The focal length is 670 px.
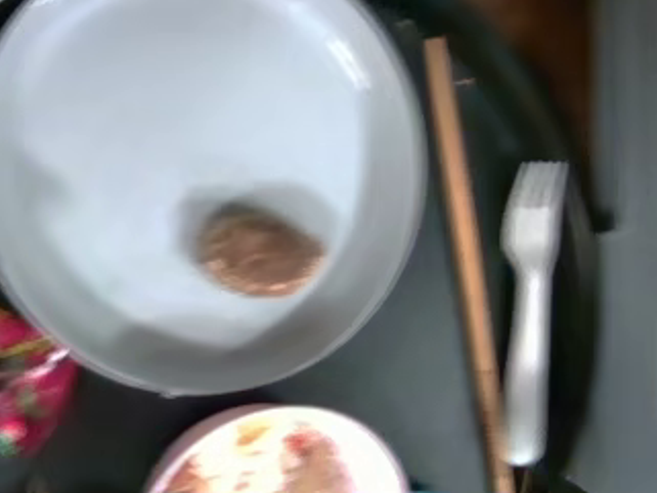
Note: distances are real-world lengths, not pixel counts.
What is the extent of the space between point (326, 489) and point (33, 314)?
151mm

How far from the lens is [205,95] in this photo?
0.933 feet

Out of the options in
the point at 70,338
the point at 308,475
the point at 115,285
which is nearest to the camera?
the point at 70,338

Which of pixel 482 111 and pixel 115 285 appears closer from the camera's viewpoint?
pixel 115 285

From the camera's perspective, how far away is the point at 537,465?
14.27 inches

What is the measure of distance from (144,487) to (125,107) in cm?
16.4

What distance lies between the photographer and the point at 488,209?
13.73 inches

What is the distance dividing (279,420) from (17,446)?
0.108 meters

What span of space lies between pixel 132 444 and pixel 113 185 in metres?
0.112

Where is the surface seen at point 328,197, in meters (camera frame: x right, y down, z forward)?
(-0.001, -0.022, 0.310)

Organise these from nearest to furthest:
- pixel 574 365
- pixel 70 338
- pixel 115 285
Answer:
1. pixel 70 338
2. pixel 115 285
3. pixel 574 365

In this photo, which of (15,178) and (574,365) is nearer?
(15,178)

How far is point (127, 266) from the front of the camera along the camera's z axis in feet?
0.902

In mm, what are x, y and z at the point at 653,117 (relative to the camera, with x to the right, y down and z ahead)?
(157, -62, 331)

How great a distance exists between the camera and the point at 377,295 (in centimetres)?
30.2

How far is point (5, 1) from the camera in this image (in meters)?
0.241

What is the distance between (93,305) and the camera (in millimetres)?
269

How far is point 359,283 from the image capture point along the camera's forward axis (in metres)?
0.307

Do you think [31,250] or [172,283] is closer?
[31,250]

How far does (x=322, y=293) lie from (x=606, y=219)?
0.535 feet

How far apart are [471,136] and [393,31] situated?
6.6 cm

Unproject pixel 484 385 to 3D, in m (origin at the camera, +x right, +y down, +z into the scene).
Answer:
(0.081, 0.073, 0.350)

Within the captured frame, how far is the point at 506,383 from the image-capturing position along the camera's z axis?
35.8cm
